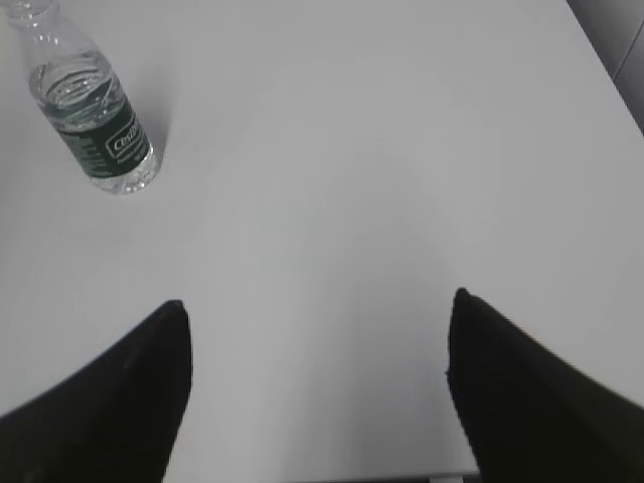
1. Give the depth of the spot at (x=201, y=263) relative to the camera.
I'd estimate 39.4 centimetres.
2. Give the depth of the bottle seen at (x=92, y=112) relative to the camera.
I'd estimate 36.3 centimetres.
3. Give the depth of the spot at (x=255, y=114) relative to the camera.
I'd estimate 48.6 centimetres.
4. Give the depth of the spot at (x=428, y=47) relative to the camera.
I'd estimate 52.6 centimetres.
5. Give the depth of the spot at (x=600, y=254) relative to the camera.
I'd estimate 37.6 centimetres.
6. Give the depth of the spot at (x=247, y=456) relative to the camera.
I'd estimate 31.4 centimetres.
